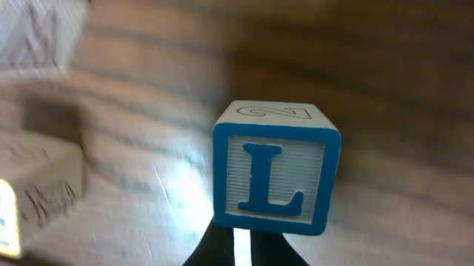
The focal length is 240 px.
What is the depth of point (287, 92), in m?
0.08
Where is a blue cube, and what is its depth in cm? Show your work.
Location: (277, 137)
Endpoints: (213, 161), (336, 171)
Apparent size = √((336 - 213)² + (171 - 161)²) = 123 px
Actual size ≈ 3.0 cm
Distance = focal length × actual size / apparent size = 240 × 3.0 / 123 = 5.9 cm
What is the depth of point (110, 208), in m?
0.11
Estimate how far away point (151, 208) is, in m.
0.10
